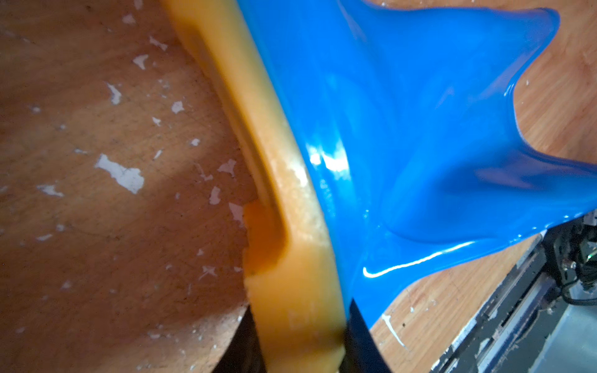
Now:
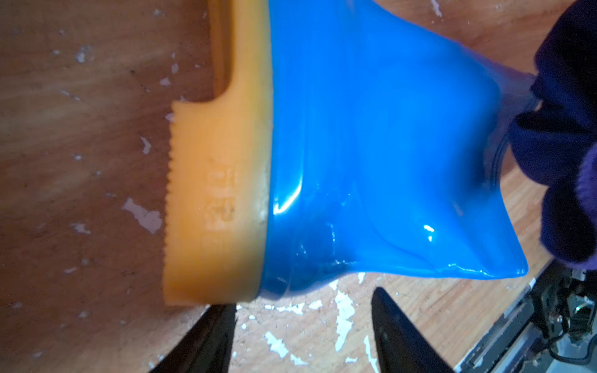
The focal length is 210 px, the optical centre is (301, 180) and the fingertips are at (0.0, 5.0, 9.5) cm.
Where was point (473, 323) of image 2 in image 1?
[486, 274]
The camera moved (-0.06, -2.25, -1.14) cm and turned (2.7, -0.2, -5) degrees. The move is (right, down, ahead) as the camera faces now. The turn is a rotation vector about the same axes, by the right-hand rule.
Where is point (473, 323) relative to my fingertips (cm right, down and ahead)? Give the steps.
In image 1: (486, 274)
Lens distortion: small, but non-square pixels can throw off triangulation
Depth by eye ≈ 20.1 cm
Right of the camera ≈ 16.5 cm
Down from the camera ≈ 12.9 cm
From the fingertips = (right, down, depth) - fingertips = (16.5, 12.9, 20.1) - (0.0, 5.0, 9.5) = (16.5, 7.9, 10.6) cm
Would the fingertips close on that exact spot? no
